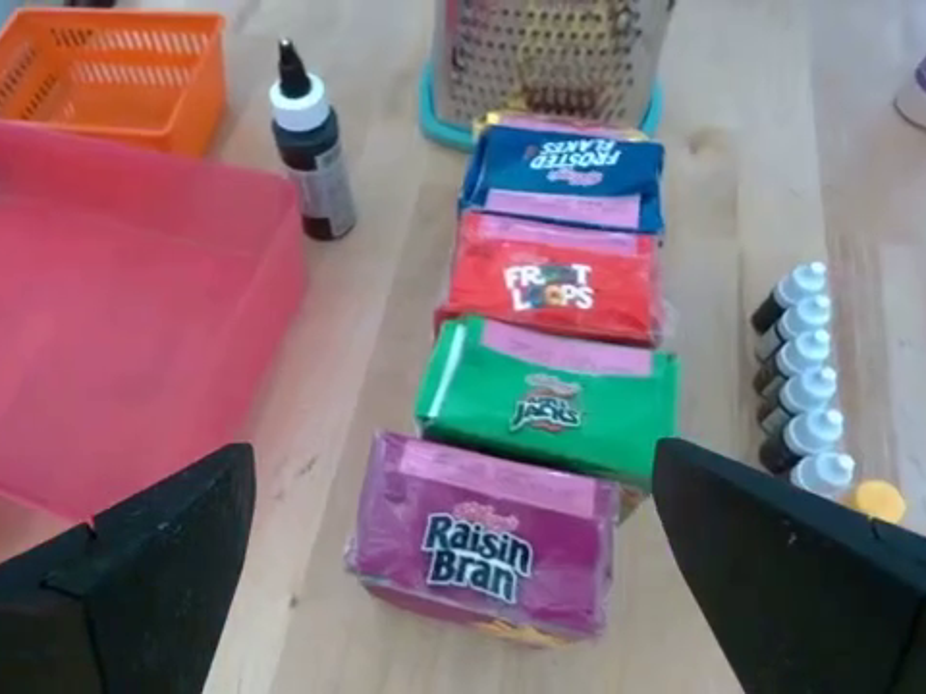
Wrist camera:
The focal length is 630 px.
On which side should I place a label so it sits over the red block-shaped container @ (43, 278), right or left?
left
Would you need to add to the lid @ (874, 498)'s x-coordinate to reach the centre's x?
no
